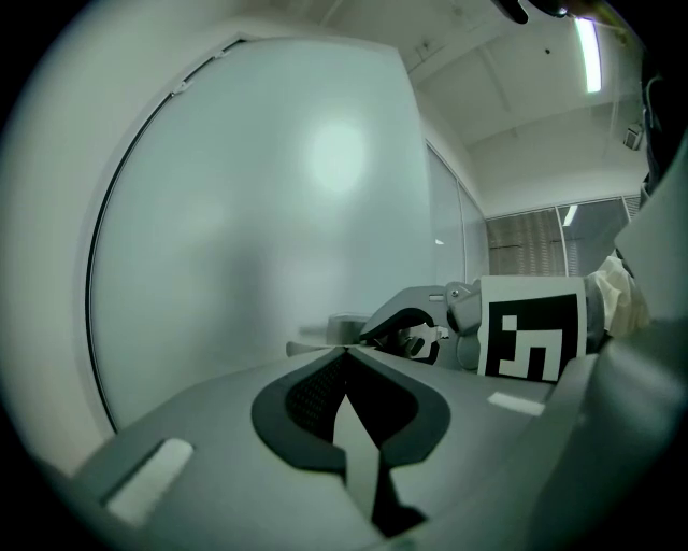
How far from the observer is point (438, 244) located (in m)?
1.001

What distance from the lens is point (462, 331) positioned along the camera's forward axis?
3.90 inches

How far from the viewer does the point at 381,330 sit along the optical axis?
173 millimetres

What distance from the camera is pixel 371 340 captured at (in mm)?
184

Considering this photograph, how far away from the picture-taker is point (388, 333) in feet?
0.579

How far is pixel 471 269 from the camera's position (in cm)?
143.4

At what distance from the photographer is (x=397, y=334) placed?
18.6 centimetres

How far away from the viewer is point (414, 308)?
0.152 m

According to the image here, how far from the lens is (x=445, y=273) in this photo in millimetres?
1068

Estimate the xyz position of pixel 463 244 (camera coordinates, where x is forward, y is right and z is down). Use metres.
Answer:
(1.324, 1.126, -0.269)

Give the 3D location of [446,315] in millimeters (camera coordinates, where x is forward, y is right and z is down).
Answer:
(126, 89, 37)

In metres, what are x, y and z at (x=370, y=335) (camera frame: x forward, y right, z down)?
(0.179, 0.030, 0.072)
